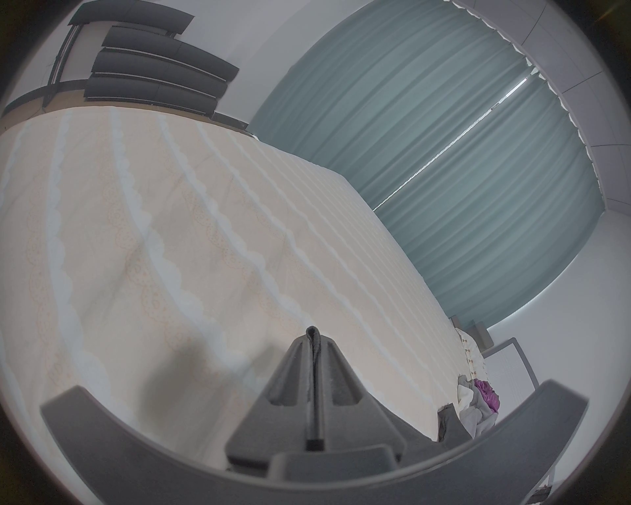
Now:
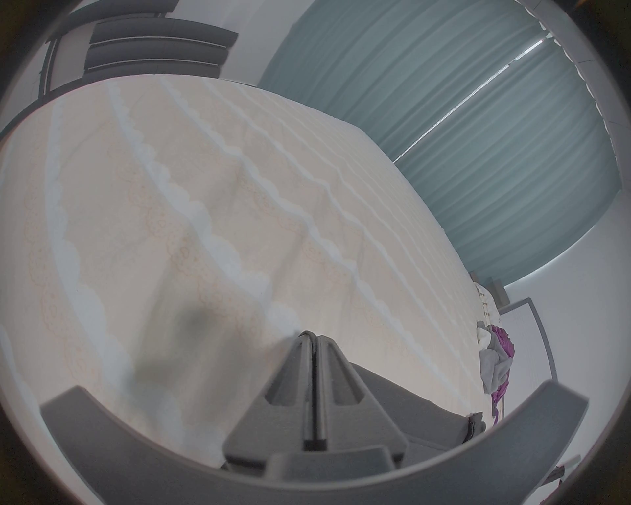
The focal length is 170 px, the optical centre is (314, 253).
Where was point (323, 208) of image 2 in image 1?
[246, 298]
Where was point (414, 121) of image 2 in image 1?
[396, 169]
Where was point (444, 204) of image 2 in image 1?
[425, 251]
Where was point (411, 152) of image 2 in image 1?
[392, 200]
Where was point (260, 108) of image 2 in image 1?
[215, 155]
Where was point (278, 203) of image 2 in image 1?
[175, 300]
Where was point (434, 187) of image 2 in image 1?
[415, 234]
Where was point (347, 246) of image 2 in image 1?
[271, 353]
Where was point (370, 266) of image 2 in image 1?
hidden
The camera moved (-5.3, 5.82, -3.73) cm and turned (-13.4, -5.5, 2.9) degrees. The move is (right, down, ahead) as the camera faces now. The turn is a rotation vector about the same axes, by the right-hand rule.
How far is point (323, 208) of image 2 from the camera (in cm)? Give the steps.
Match in image 1: (246, 298)
Lens distortion: small
With the camera's turn undone = (246, 298) rotated by (13.4, 5.5, -2.9) degrees = (268, 259)
Shift in x = 268 − 323 = -55 px
Pixels from centre = 268 − 314 = -46 px
Depth = (focal length × move right − pixels from centre × move ahead) ÷ shift = (170 × (-5.3) − (-46) × (-3.73)) ÷ (-55) = (-901 − 171.58) ÷ (-55) = -1072.58 ÷ (-55) = 19.5 cm
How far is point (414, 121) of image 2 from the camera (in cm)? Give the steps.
Match in image 1: (396, 169)
Lens distortion: too large to triangulate
Depth by eye ≈ 100.1 cm
